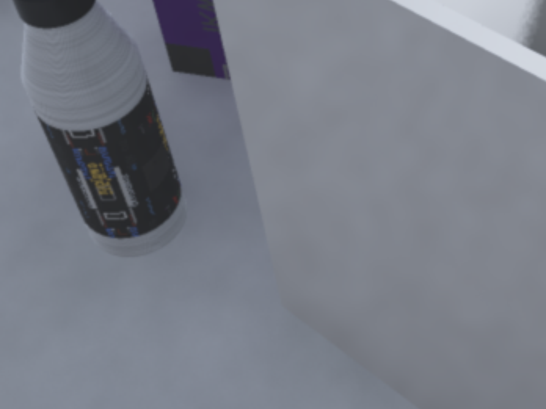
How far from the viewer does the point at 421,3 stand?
24.7 centimetres

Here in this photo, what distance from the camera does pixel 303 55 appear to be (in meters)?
0.299

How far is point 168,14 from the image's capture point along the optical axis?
52.1 centimetres

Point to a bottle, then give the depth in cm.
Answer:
[96, 107], 40.6 cm

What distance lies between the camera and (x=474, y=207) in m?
0.285

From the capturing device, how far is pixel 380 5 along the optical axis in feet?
0.832

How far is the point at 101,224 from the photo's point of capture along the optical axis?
0.469 m
